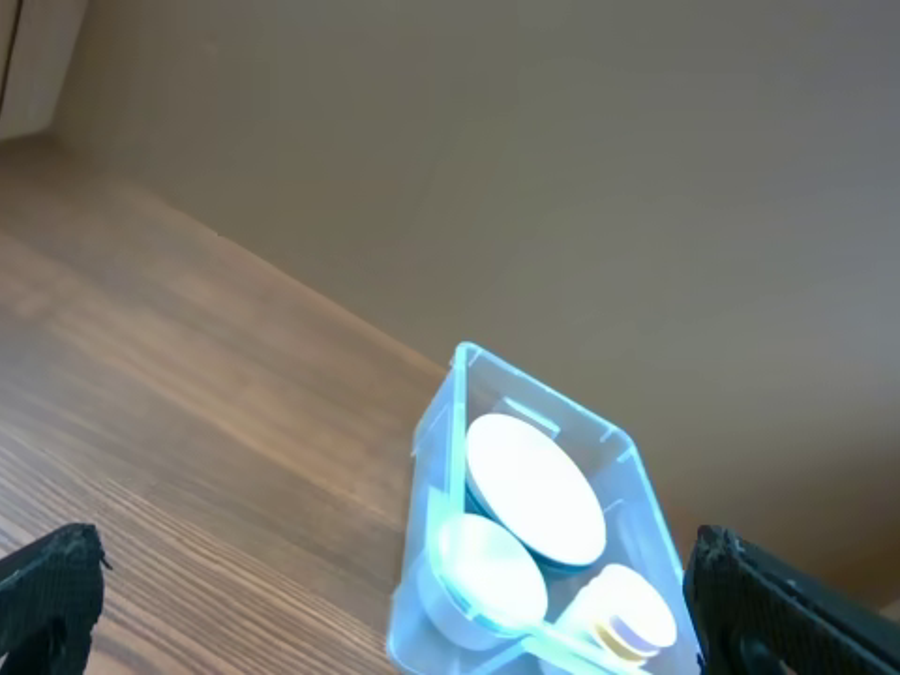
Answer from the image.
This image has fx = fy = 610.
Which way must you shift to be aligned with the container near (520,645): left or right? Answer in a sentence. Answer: Measured against the claw, the container near (520,645) lies right.
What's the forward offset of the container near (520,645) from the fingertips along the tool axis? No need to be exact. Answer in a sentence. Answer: The container near (520,645) lies ahead of the gripper tips, along the gripper axis, by 0.25 m.
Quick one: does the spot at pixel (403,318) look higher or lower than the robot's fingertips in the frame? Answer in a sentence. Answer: The spot at pixel (403,318) is higher in the frame.
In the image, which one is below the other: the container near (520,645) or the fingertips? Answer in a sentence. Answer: The container near (520,645) appears below the fingertips in the image.
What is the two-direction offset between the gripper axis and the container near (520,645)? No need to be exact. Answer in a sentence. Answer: Aligning the claw with the container near (520,645) in the gripper's own frame takes 0.10 m to the right and 0.36 m down.
